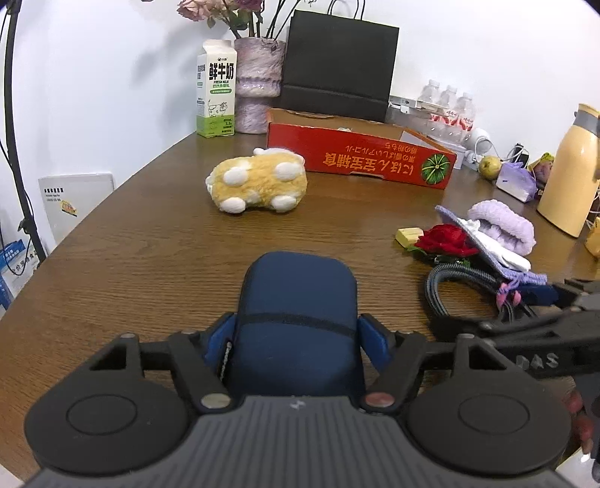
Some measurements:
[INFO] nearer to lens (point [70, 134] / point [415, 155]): point [415, 155]
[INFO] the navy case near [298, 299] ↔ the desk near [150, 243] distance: 16.1cm
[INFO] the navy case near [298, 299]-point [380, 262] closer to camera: the navy case near [298, 299]
